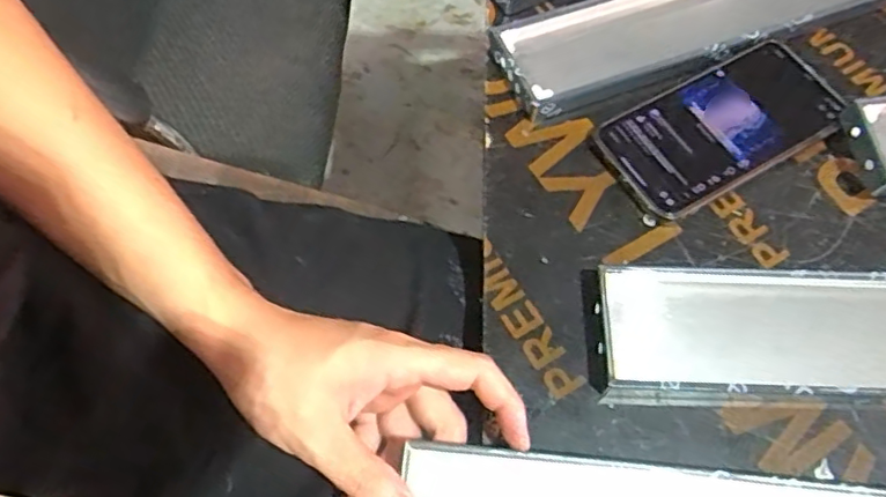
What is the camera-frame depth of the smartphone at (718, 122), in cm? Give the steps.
Edge pixels: (620, 182), (820, 77)
True size across the line of sight ≈ 14.4 cm
Apparent size = √((820 − 620)² + (182 − 77)²) = 226 px
Focal length ≈ 680 px
Distance = focal length × true size / apparent size = 680 × 14.4 / 226 = 43.3 cm
